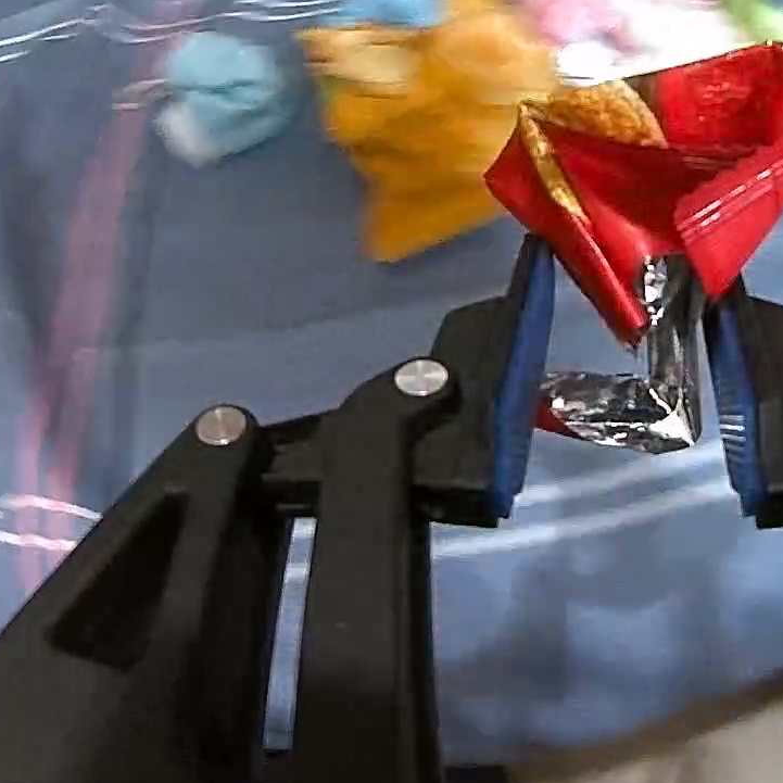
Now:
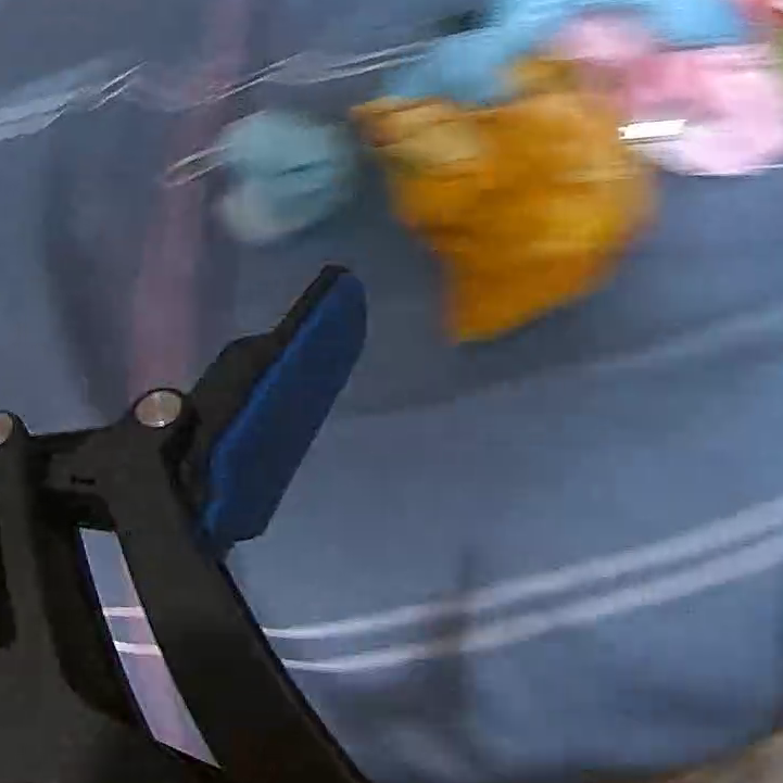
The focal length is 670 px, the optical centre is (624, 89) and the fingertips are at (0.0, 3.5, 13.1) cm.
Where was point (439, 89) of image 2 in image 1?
[377, 14]
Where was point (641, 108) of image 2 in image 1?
[570, 38]
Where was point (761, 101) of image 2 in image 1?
[696, 41]
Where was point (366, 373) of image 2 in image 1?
[282, 291]
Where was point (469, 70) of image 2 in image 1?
out of view
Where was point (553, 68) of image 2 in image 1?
out of view
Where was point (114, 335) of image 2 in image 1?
[52, 249]
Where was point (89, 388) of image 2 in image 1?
[19, 299]
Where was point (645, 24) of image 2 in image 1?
out of view
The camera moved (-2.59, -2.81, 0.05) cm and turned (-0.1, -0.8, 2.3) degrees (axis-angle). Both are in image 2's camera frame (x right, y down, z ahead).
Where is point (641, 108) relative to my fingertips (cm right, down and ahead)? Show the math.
Match in image 1: (570, 38)
Lens distortion: small
With the camera's turn undone = (570, 38) rotated by (0.1, 0.8, -2.3) degrees = (577, 39)
Shift in y = 39 - 108 = -69 px
Pixels from centre = 39 - 89 = -50 px
Depth = (focal length · move down - pixels from centre · move ahead) / shift = (670 · (-2.81) - (-50) · 0.05) / (-69) = (-1882.7 - (-2.5)) / (-69) = -1880.2 / (-69) = 27.2 cm
Right of the camera = (x - centre x) · depth / focal length = (641 - 624) · 27.2 / 670 = 0.7 cm
Down from the camera = (y - centre y) · depth / focal length = (108 - 89) · 27.2 / 670 = 0.8 cm
Offset = (right, down, depth) - fingertips = (0.7, 0.8, 27.2) - (0.0, 3.5, 13.1) = (0.7, -2.7, 14.1) cm
Would the fingertips close on that exact spot? no
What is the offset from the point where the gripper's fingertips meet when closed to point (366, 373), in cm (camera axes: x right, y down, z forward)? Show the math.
Match in image 1: (282, 291)
Lens distortion: too large to triangulate
Depth by eye ≈ 22.4 cm
Right of the camera ≈ -9.8 cm
Down from the camera ≈ 10.8 cm
Offset = (right, down, depth) - fingertips = (-9.8, 10.8, 22.4) - (0.0, 3.5, 13.1) = (-9.8, 7.3, 9.3) cm
Would the fingertips close on that exact spot? no
